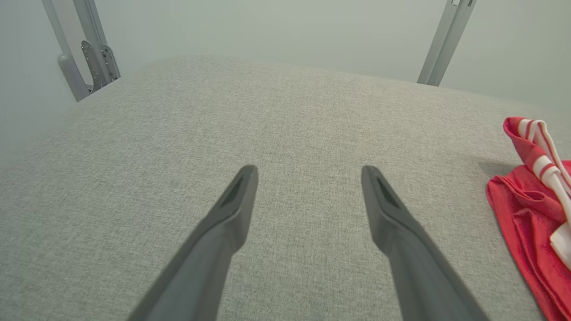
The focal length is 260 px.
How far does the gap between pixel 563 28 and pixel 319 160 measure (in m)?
0.81

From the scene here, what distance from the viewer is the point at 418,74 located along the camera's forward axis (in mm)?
715

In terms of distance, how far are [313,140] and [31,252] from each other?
0.757 ft

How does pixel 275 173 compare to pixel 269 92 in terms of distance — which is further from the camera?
pixel 269 92

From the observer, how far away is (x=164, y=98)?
12.54 inches

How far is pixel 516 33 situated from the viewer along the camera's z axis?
597 mm

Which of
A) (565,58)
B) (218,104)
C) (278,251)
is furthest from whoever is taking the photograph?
(565,58)

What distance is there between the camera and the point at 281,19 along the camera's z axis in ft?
2.19

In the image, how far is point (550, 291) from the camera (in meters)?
0.15

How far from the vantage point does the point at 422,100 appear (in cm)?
34.7

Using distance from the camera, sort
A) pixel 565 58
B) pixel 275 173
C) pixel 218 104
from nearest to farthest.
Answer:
pixel 275 173, pixel 218 104, pixel 565 58

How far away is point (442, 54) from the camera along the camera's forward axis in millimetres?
665

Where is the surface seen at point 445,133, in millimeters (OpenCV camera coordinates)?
(183, -31, 286)

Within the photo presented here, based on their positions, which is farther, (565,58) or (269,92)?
(565,58)

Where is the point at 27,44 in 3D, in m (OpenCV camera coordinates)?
(-0.604, -0.271, 0.609)

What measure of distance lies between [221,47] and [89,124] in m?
0.54

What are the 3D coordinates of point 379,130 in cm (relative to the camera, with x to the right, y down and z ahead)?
(10.6, -3.4, 28.5)

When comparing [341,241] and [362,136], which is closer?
[341,241]

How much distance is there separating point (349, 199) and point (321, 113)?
128 mm

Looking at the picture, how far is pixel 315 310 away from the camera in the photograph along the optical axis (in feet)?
0.51

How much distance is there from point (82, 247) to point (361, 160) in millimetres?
227

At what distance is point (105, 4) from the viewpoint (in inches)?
27.58
